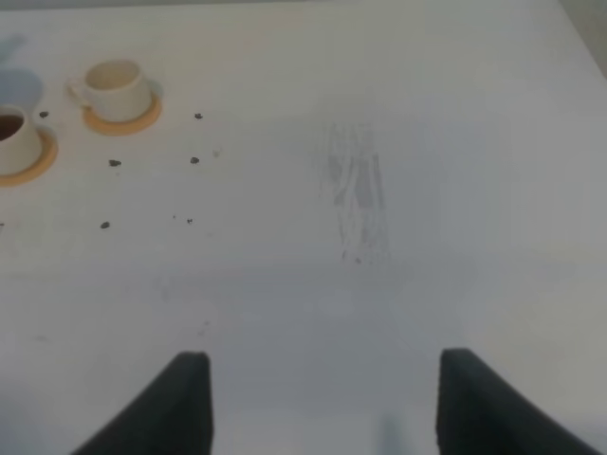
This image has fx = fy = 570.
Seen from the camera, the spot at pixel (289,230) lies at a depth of 46.2 centimetres.
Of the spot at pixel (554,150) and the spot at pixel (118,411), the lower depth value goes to the spot at pixel (118,411).
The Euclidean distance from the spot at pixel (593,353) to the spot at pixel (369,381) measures 15.1 centimetres.
